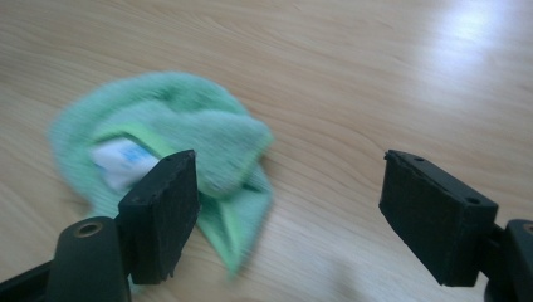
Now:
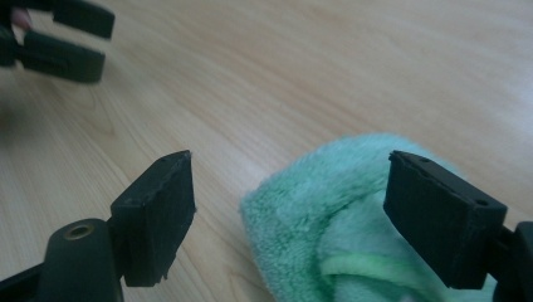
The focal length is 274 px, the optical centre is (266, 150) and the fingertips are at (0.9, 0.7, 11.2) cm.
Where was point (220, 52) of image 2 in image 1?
[68, 50]
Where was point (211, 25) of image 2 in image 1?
[61, 31]
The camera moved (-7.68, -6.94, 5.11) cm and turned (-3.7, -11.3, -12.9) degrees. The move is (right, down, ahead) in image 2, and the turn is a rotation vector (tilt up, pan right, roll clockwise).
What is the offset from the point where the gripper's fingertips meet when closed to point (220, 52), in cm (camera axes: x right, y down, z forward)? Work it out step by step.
Match in image 1: (68, 50)
Lens distortion: small
Without the rotation = (68, 50) rotated by (3.7, 11.3, 12.9) degrees = (162, 8)
Shift in x = 162 - 220 = -58 px
Pixels from centre = 162 - 266 = -104 px
Depth = (focal length · move right - pixels from centre · move ahead) / shift = (274 · (-7.68) - (-104) · 5.11) / (-58) = (-2104.32 - (-531.44)) / (-58) = -1572.88 / (-58) = 27.1 cm
Right of the camera = (x - centre x) · depth / focal length = (220 - 266) · 27.1 / 274 = -4.5 cm
Down from the camera = (y - centre y) · depth / focal length = (52 - 150) · 27.1 / 274 = -9.7 cm
From the fingertips = (right, down, depth) - fingertips = (-4.5, -9.7, 27.1) - (0.9, 0.7, 11.2) = (-5.4, -10.4, 15.9) cm
Would the fingertips close on that exact spot? no
